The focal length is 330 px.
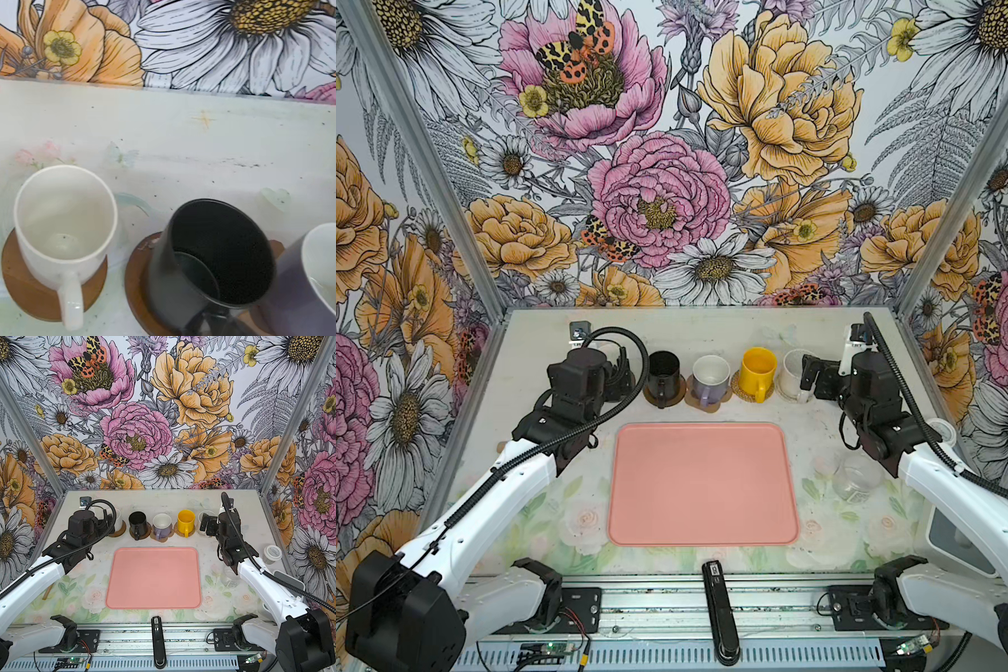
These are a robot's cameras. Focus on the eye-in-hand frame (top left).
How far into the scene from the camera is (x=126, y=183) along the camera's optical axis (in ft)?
1.380

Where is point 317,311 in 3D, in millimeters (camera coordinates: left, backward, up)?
(-105, -306, -101)

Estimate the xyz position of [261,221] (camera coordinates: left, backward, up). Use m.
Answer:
(-0.100, -0.447, -0.058)

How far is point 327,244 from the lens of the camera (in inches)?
14.18

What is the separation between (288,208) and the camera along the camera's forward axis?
469 mm

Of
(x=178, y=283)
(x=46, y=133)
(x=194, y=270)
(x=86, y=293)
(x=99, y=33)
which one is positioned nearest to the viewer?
(x=178, y=283)

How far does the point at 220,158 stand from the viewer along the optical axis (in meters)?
0.488

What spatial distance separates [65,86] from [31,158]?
5.63 inches

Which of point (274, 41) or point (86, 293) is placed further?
point (274, 41)

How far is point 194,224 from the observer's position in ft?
1.074

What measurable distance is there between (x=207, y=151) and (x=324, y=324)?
0.233m

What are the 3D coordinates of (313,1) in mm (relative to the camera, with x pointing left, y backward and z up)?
(-177, -503, 204)

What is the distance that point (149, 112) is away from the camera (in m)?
0.506

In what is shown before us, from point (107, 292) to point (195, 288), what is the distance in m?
0.121

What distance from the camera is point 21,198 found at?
0.247 meters

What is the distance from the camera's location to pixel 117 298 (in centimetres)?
33.8

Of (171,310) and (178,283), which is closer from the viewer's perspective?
(178,283)

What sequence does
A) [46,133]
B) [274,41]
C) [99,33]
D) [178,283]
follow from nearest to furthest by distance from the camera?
1. [178,283]
2. [46,133]
3. [99,33]
4. [274,41]

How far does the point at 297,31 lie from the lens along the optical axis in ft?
1.752

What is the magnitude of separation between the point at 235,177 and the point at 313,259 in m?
0.130

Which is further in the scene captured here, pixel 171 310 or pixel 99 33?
pixel 99 33

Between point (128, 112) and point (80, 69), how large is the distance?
10.8cm

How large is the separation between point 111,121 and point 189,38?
0.161m
